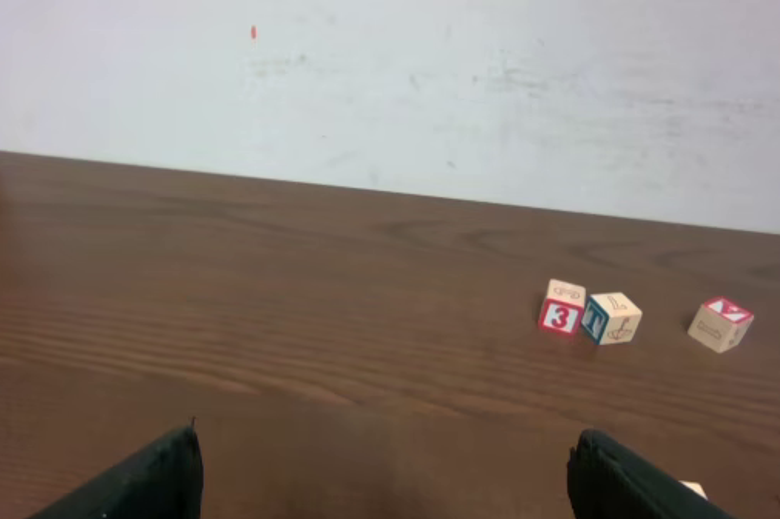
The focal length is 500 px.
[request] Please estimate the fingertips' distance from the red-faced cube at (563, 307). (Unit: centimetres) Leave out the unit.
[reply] 32.2
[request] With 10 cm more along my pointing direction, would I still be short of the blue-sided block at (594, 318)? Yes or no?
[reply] yes
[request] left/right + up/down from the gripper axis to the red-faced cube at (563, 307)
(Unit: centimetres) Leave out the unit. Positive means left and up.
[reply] [-13.6, -11.8]
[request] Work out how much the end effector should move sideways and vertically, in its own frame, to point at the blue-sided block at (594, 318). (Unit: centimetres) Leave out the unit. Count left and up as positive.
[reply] [-16.1, -12.6]
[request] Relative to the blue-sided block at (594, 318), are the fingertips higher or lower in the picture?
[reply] lower
